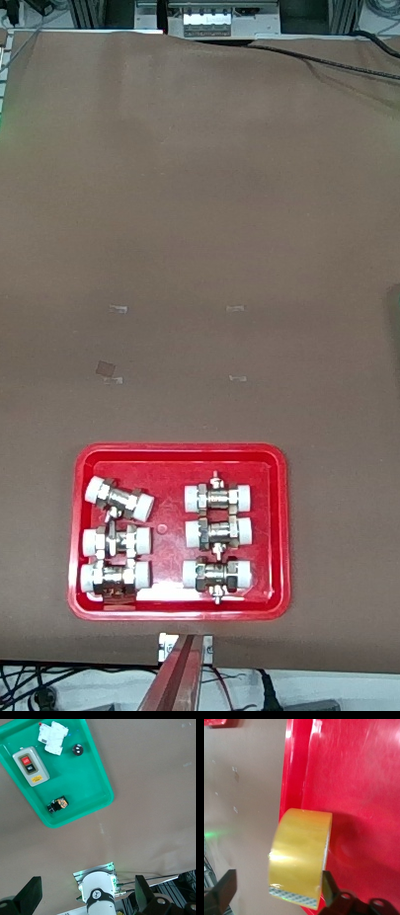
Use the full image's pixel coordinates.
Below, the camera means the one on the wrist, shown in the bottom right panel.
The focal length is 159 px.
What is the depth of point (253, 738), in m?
0.359
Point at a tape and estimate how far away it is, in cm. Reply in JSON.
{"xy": [300, 854], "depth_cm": 15.9}
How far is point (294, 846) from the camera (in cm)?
16.3
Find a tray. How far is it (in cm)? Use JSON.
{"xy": [363, 781], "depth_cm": 18.3}
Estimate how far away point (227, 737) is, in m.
0.475
